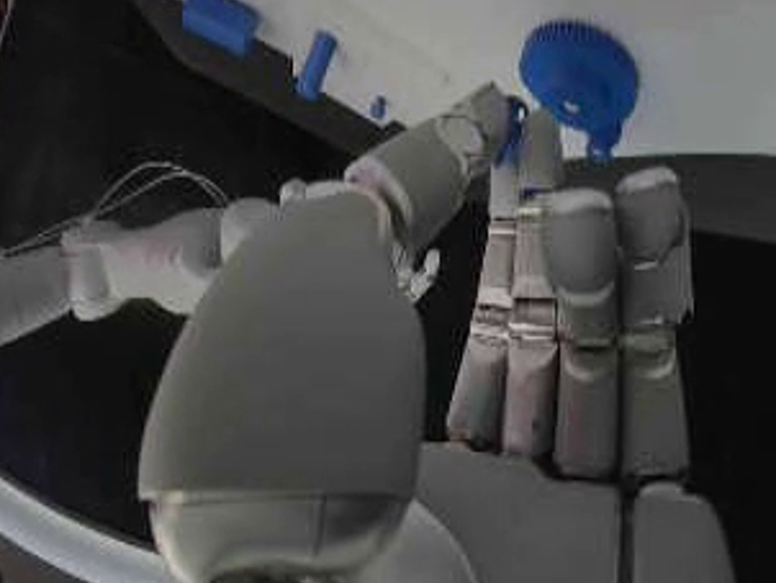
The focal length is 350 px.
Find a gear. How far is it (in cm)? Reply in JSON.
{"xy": [576, 80], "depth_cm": 14.4}
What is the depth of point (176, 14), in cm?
32.1
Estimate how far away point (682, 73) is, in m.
0.13
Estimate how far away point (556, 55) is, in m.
0.14
